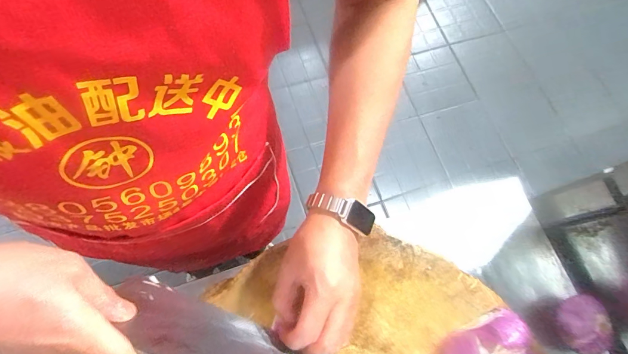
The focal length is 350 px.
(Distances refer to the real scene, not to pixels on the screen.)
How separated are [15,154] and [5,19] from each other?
0.271ft

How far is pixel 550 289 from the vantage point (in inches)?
22.53

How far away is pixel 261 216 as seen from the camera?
0.53 meters

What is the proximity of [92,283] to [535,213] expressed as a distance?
686 millimetres

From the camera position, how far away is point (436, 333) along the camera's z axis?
358mm

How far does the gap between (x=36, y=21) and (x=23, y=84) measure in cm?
3.4

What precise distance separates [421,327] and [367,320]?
55 millimetres

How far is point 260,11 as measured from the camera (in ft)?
0.66

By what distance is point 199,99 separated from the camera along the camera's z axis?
22.8cm

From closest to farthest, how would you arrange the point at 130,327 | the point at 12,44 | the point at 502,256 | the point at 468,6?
the point at 12,44 < the point at 130,327 < the point at 502,256 < the point at 468,6

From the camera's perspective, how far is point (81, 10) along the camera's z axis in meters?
0.15

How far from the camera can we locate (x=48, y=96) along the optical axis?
0.17 meters

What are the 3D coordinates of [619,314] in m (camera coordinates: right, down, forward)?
(0.462, 0.209, 0.560)

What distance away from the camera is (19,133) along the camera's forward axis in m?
0.17

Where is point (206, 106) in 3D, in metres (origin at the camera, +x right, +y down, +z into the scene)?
(-0.074, -0.048, 0.238)

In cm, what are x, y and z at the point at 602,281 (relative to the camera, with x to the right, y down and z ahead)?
(44.9, 16.5, 57.5)

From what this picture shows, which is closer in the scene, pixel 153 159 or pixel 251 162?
pixel 153 159

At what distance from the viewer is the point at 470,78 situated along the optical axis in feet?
6.37

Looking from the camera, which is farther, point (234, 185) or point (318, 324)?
point (234, 185)

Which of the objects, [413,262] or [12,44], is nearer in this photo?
[12,44]

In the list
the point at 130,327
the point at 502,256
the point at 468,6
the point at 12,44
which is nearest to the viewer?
the point at 12,44

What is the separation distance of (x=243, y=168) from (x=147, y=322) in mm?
178

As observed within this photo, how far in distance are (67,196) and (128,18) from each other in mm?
147
